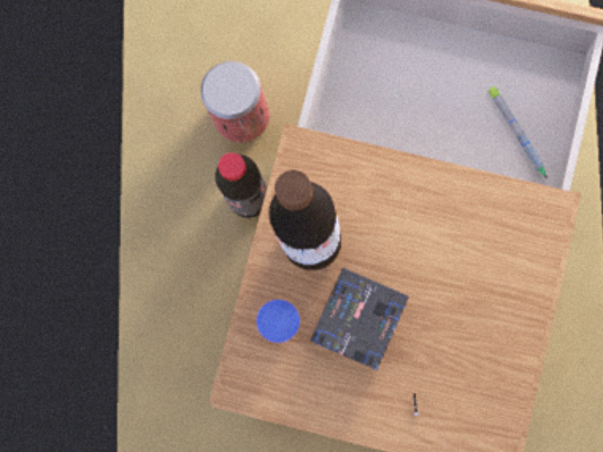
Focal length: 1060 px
Prompt: The can at x=235, y=102 is how far from the camera? Report lengths in centimeters. No need to be exact. Leave out the unit.
Response: 130

Prompt: What depth does the camera see the box at x=359, y=319 at? Report lengths in centimeters. No need to be exact. Leave out the unit.
Response: 104

Prompt: the spot at x=343, y=324 vs the spot at x=256, y=191, which is further away
Response: spot at x=256, y=191

Prompt: Next, the distance between the pen at x=518, y=130 and the box at x=359, y=319. Report lengths in centimeters. No need to be exact. Leave out the unit.
Response: 30

